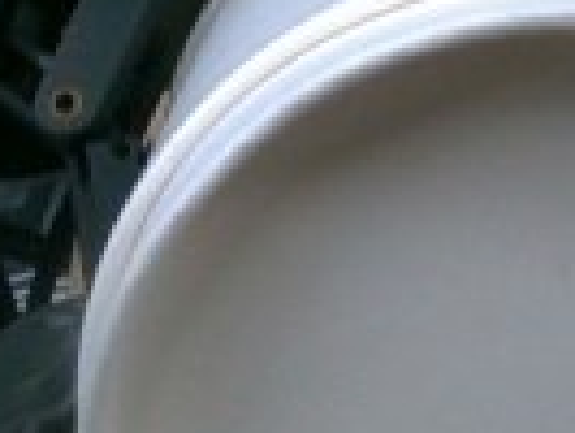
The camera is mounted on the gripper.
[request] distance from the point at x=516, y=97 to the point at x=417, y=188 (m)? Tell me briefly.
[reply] roughly 0.009 m
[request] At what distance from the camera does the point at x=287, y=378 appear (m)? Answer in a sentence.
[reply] It's roughly 0.066 m from the lens.
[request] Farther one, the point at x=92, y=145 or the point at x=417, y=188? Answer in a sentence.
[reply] That's the point at x=92, y=145.
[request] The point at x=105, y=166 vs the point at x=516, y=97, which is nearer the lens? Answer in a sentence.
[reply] The point at x=516, y=97 is nearer.
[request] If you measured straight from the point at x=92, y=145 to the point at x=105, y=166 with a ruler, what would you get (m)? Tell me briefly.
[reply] Straight line: 0.004 m.
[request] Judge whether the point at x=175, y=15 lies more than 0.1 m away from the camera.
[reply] Yep.
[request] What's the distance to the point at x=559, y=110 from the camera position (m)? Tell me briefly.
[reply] Somewhere near 0.061 m.
